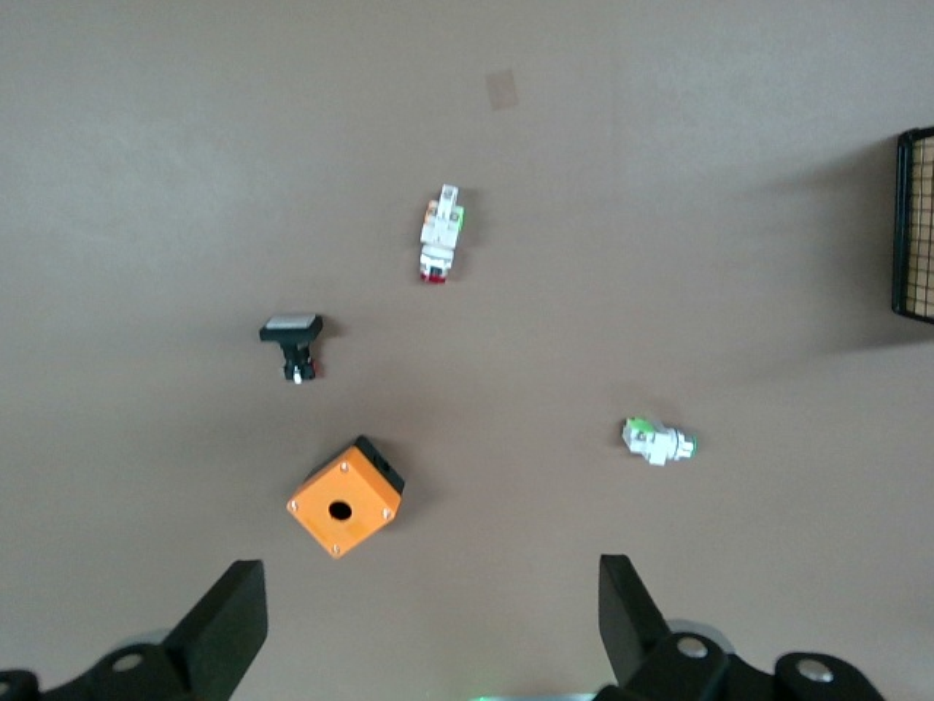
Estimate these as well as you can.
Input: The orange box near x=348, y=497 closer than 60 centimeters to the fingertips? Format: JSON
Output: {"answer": true}
